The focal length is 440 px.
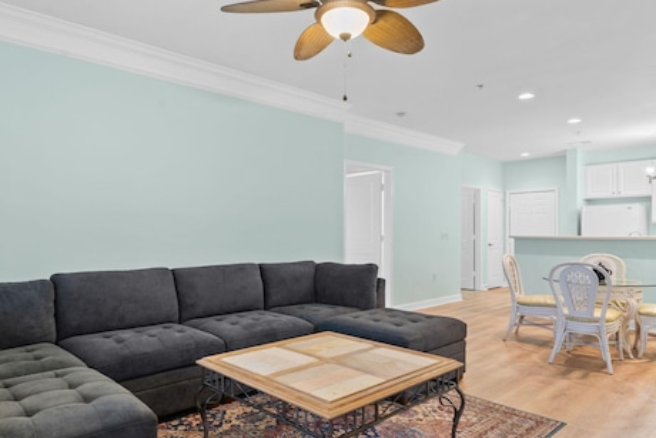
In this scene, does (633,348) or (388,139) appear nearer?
(633,348)

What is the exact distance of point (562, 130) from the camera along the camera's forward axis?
647 cm

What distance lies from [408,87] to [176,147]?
237 centimetres

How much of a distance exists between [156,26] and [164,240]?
5.46 feet

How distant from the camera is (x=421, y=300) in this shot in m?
6.71

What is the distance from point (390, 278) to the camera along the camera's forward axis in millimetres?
6199

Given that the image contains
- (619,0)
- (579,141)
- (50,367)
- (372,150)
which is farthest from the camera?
(579,141)

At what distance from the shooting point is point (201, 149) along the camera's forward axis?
13.1ft

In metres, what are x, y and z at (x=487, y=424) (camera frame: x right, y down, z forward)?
(0.97, 1.26, 2.72)

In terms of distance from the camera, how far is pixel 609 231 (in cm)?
761

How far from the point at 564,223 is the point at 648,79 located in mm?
4363

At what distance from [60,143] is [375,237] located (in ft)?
13.3

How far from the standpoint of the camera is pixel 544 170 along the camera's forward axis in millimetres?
8727

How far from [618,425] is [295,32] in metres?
3.37

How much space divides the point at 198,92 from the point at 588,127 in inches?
207

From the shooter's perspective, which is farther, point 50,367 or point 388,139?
point 388,139

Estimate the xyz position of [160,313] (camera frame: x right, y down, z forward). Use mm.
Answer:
(-1267, 711, 3285)

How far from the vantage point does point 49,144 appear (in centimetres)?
316

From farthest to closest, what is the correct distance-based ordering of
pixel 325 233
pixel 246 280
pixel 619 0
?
pixel 325 233 → pixel 246 280 → pixel 619 0

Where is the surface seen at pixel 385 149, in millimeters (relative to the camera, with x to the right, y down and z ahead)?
(788, -961, 6218)

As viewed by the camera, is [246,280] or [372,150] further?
[372,150]

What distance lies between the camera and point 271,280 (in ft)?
13.5

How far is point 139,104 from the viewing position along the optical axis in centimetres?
362
